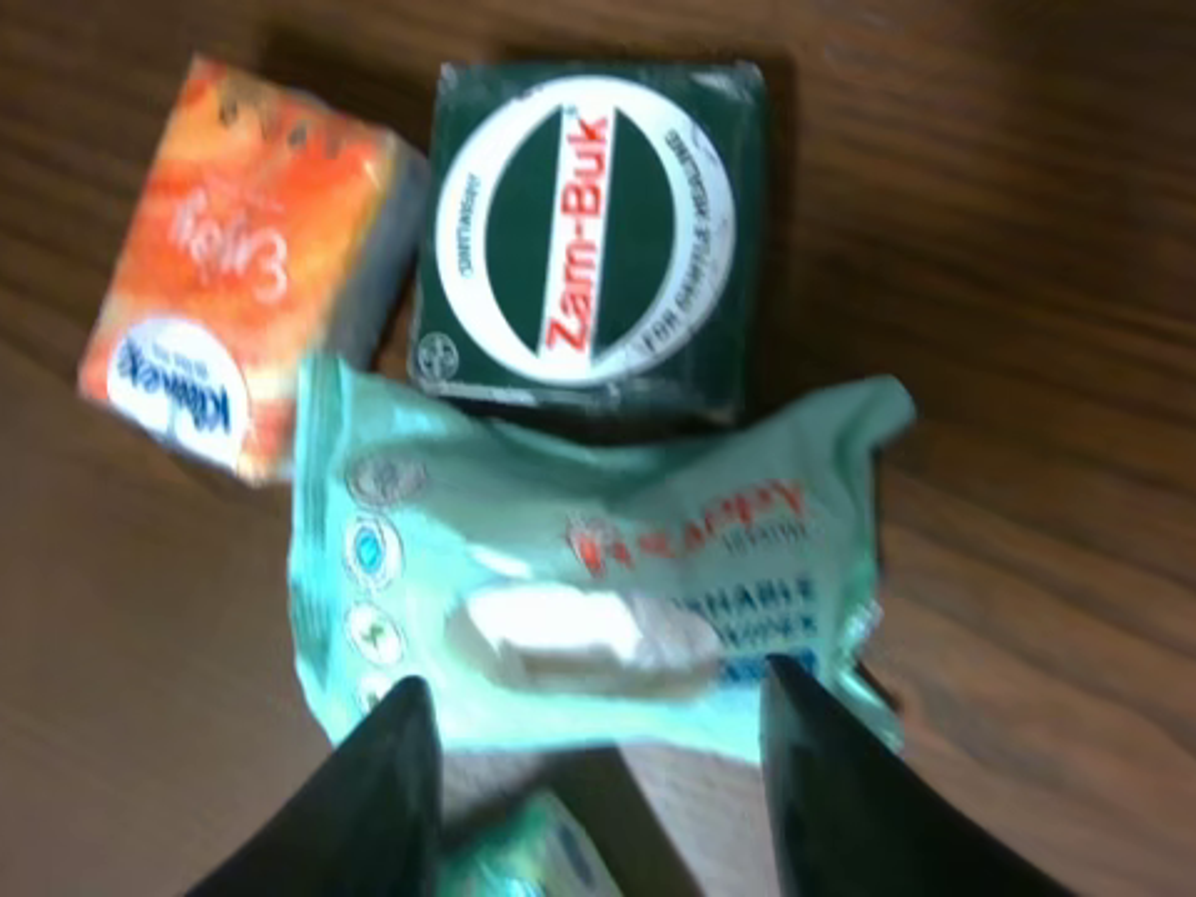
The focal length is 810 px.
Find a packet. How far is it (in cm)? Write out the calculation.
Pixel: (544, 571)
Edge pixels: (293, 547), (875, 573)
Size in pixels = sqrt((875 - 293)^2 + (573 - 547)^2) = 583 px
Real size: about 10.4 cm
Distance from the camera = focal length * real size / size in pixels = 810 * 10.4 / 583 = 14.4 cm
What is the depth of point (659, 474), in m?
0.148
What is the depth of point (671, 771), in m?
0.169
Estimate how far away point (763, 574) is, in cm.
13.2
